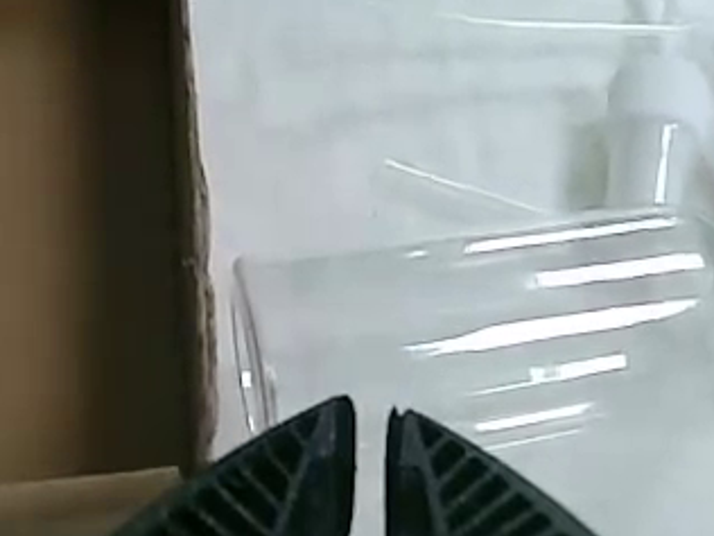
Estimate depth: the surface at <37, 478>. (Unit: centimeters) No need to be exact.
I'd say 19 cm.

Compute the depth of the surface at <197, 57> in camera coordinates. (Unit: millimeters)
242 mm, roughly.

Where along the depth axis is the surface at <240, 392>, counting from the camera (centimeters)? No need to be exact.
Somewhere near 20 cm.

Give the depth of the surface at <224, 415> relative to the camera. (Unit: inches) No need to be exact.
8 in, roughly.

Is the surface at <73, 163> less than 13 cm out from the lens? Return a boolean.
false

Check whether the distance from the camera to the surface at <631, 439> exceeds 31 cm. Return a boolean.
false

